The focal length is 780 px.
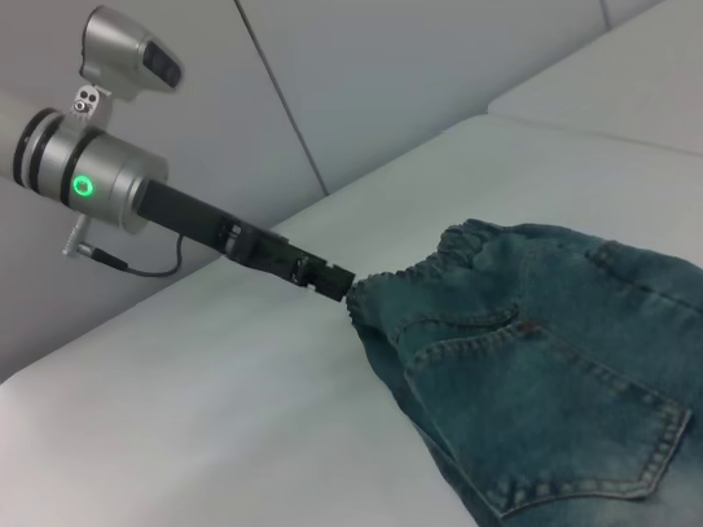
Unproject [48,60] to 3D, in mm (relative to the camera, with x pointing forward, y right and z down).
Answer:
(706, -269, -180)

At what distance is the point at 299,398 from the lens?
53.4cm

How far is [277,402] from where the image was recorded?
54.3 cm

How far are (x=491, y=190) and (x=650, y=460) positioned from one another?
38.4 centimetres

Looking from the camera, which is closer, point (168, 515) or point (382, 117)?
point (168, 515)

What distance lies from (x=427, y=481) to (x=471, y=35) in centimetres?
57.6

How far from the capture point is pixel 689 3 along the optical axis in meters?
0.893

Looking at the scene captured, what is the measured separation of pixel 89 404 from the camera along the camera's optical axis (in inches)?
26.21

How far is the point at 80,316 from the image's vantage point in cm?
82.0

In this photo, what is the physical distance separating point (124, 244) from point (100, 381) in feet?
0.540

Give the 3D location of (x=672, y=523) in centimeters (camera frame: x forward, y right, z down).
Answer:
(31.6, 12.9, 10.5)

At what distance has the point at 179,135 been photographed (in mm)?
778

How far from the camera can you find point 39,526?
1.754ft

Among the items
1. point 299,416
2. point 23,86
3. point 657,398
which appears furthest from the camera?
point 23,86

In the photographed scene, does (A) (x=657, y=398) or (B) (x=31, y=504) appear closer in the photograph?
(A) (x=657, y=398)

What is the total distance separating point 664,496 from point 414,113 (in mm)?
606

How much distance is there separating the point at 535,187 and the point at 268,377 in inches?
10.95

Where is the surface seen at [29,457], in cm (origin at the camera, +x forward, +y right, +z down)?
(62.8, -25.7, 15.5)

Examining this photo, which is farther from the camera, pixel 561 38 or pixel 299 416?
pixel 561 38

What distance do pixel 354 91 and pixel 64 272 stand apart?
1.151ft

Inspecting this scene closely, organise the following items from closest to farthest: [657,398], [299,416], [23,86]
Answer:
[657,398], [299,416], [23,86]

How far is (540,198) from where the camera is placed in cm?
64.3

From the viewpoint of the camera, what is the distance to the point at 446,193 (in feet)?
2.414
